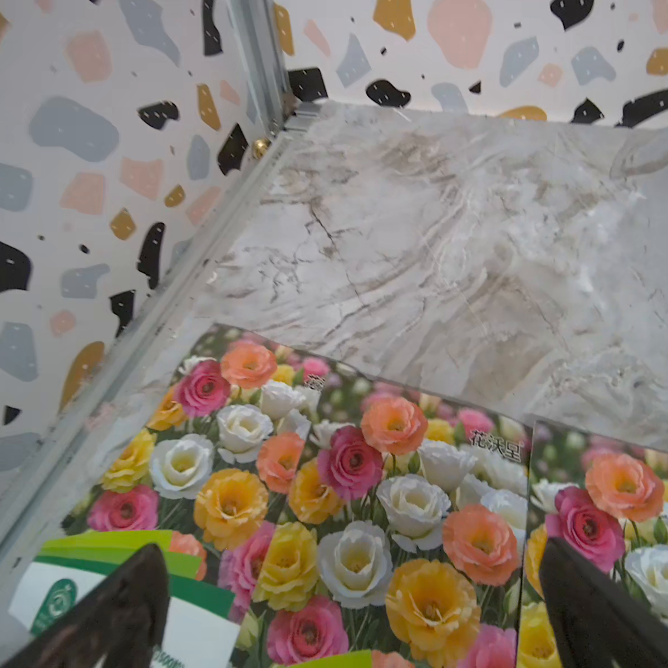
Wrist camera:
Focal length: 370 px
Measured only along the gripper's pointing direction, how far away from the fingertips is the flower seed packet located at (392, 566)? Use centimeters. about 5.0 centimetres
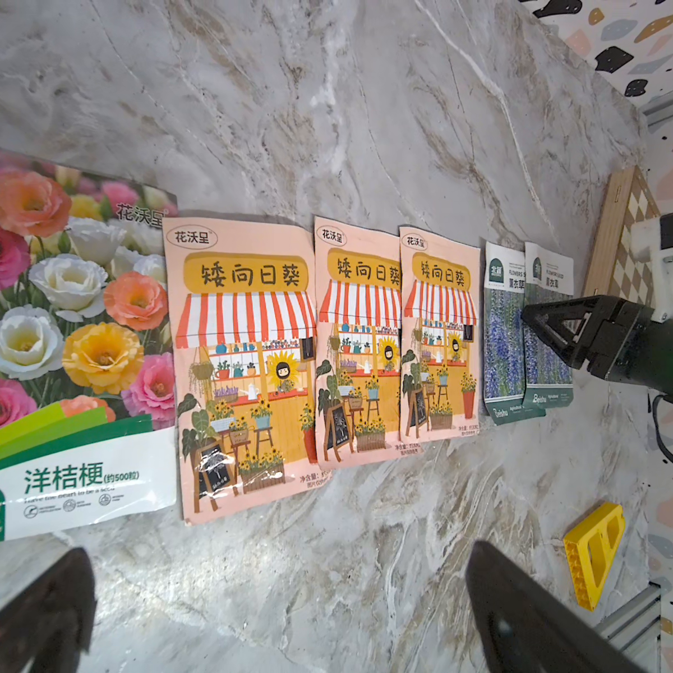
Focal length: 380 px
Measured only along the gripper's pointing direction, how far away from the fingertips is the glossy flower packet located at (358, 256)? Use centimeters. about 23.3 centimetres
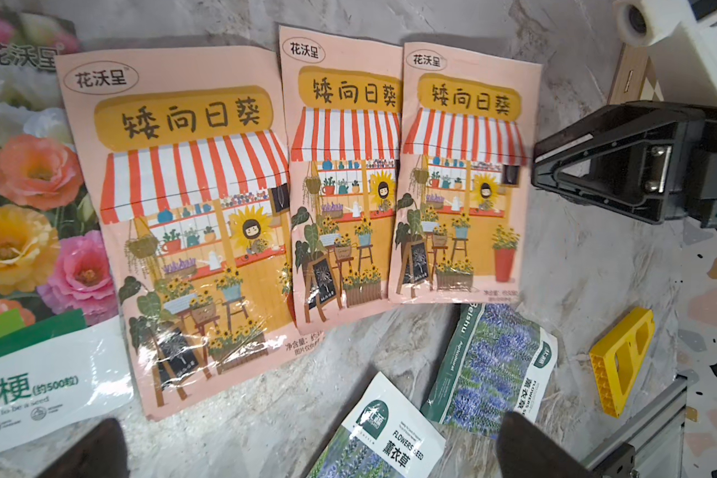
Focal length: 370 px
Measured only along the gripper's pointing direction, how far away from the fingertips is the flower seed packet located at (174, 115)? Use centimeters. about 12.8 centimetres
